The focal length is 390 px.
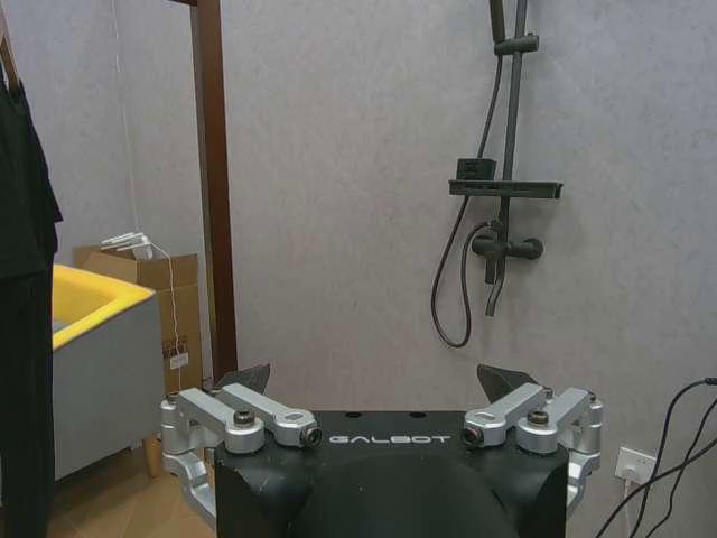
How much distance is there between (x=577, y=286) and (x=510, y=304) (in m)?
0.176

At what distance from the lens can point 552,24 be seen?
944 mm

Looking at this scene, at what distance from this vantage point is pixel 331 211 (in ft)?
4.513

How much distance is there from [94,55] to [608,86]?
1.971 metres

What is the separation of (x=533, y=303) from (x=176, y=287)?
4.134ft

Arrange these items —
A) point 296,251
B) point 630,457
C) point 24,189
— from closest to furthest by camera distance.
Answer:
point 24,189 → point 630,457 → point 296,251

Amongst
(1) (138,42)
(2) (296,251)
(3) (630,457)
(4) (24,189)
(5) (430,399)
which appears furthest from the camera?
(1) (138,42)

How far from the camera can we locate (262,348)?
1.649 metres

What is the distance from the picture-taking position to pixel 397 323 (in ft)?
4.233

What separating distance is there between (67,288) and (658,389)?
5.730ft

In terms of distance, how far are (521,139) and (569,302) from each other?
1.441 feet

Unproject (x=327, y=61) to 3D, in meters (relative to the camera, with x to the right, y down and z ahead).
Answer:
(-0.106, -0.638, 1.302)

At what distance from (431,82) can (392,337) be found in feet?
2.629

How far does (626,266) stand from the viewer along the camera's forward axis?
0.925 meters

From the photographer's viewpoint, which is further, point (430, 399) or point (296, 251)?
point (296, 251)

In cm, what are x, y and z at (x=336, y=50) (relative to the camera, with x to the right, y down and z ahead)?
(-7.4, -65.9, 127.6)

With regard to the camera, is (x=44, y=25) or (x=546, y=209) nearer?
(x=546, y=209)

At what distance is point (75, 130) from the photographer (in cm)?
165.2

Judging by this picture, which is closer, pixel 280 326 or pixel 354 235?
pixel 354 235

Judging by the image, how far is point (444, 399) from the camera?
1.231 m

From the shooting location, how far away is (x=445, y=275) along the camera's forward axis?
3.861 ft

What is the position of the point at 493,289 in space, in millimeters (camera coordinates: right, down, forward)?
(361, 101, 1052)

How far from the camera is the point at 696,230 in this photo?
0.847 metres
